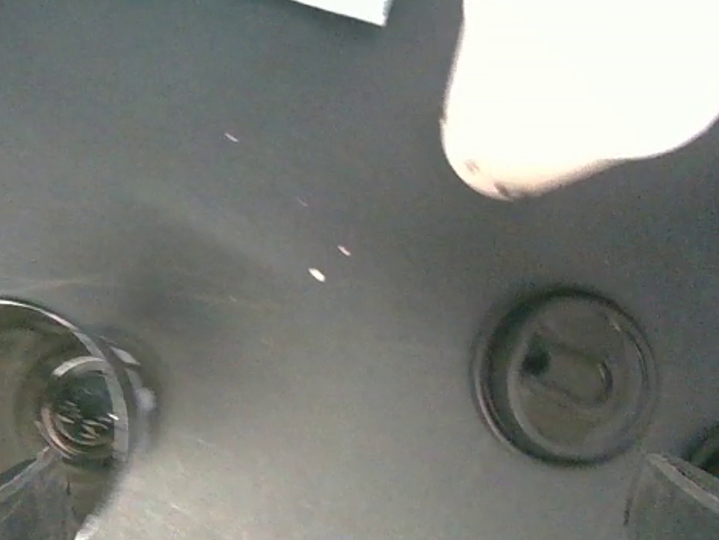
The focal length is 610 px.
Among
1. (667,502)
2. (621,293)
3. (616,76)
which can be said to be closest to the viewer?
(667,502)

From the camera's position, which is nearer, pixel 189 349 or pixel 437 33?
pixel 189 349

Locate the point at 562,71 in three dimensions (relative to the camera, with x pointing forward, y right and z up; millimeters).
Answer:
(196, 65, 63)

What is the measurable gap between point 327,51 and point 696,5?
0.16 m

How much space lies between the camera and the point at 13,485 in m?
0.08

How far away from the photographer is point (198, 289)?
0.935ft

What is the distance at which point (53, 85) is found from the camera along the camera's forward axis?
292mm

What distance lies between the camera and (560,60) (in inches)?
7.74

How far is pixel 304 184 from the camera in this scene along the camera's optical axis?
29.6 centimetres

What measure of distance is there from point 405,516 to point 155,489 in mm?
116

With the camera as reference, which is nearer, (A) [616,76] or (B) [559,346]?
(A) [616,76]

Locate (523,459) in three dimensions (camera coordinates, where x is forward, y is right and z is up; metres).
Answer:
(0.287, 0.077, -0.089)

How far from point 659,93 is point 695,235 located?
0.449 feet

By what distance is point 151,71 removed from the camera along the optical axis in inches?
11.69

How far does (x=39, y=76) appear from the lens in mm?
292

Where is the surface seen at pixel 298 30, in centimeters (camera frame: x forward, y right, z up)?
(30.6, -3.1, 12.1)

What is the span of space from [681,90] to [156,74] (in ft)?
0.76

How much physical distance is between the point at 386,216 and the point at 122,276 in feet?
0.43

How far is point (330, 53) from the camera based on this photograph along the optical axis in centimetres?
30.5

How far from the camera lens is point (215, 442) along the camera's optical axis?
10.89 inches

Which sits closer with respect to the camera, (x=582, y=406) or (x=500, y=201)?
(x=582, y=406)

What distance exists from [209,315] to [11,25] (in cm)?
17.8

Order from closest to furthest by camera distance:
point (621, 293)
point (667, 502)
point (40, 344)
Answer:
point (667, 502) < point (40, 344) < point (621, 293)
